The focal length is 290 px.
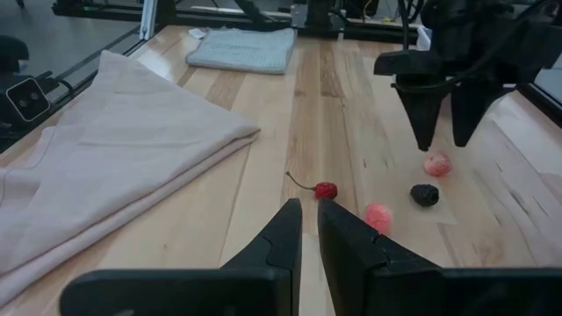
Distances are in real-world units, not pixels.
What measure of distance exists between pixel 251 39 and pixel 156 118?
0.320 meters

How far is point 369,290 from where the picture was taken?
6.0 cm

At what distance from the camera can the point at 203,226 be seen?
256 millimetres

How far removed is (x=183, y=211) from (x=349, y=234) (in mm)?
224

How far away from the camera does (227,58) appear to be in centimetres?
51.7

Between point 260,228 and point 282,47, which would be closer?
point 260,228

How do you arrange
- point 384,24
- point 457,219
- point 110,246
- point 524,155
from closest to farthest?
point 110,246
point 457,219
point 524,155
point 384,24

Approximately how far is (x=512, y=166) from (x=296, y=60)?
385 millimetres

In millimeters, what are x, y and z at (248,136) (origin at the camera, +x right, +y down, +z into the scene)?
(-43, -29, 354)

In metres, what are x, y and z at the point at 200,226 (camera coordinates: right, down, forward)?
(-0.073, 0.060, 0.255)

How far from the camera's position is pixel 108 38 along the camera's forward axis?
1.933 feet

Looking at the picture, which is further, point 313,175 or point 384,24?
point 384,24

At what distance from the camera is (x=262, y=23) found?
652mm

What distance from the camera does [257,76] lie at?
48.8 cm

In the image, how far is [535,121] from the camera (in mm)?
429

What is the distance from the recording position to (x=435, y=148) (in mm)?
363

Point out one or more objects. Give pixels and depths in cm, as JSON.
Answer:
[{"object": "dark berry", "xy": [424, 193], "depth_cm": 28.2}, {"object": "stem", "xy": [327, 190], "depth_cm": 28.3}]

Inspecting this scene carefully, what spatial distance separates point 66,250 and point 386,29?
737mm
